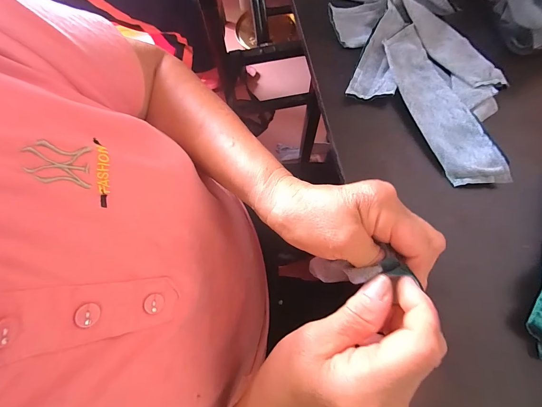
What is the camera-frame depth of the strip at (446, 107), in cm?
29.5
